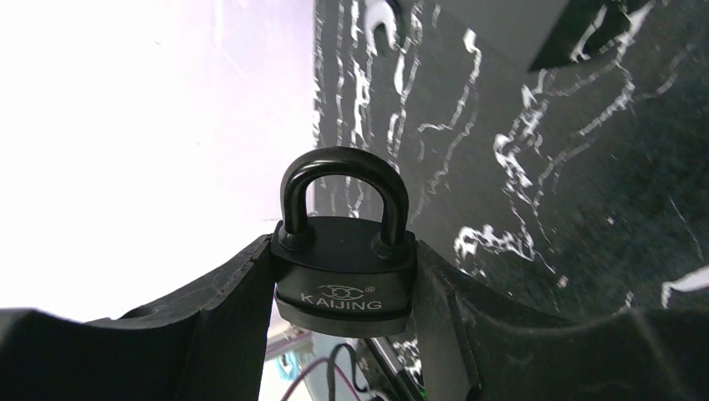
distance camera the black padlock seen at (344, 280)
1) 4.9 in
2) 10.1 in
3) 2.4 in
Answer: 1
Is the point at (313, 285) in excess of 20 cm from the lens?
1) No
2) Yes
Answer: 1
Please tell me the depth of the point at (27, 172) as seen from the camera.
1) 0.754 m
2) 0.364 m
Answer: 2
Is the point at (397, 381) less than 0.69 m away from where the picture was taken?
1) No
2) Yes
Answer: 2
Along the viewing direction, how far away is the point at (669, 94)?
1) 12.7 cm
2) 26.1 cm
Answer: 1
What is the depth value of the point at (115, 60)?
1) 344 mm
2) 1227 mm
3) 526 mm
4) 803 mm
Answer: 1
